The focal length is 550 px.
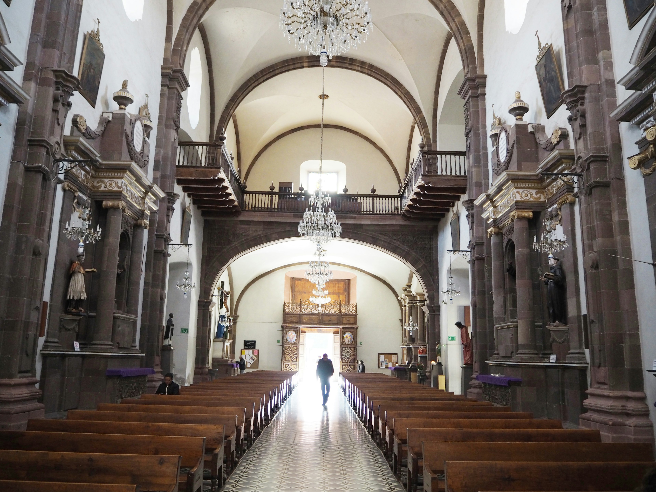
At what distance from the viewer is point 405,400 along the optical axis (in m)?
9.12

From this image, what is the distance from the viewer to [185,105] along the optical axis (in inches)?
659

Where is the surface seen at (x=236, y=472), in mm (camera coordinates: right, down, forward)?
(-1091, 2686, 6578)

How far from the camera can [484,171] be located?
519 inches

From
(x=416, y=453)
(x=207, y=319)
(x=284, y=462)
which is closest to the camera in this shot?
(x=416, y=453)

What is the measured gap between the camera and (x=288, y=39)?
1905 cm

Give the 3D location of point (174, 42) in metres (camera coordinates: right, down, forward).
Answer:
(-3.93, -5.21, 14.18)

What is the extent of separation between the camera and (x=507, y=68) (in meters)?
12.2

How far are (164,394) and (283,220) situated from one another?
1167 cm

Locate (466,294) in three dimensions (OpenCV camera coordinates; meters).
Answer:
(4.78, 1.69, 19.14)

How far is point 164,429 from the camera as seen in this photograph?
549cm

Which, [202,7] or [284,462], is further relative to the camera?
[202,7]

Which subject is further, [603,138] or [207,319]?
[207,319]

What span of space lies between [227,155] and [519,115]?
10139mm

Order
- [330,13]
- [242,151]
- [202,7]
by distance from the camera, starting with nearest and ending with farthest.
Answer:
1. [330,13]
2. [202,7]
3. [242,151]

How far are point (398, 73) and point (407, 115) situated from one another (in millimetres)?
3208

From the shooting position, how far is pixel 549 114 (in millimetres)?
9898

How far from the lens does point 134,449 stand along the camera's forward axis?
4699 mm

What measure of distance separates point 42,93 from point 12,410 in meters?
4.24

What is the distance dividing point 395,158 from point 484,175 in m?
11.5

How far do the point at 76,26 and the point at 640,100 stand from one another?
26.3 feet

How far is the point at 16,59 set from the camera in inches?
261

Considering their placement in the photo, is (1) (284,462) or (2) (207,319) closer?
(1) (284,462)
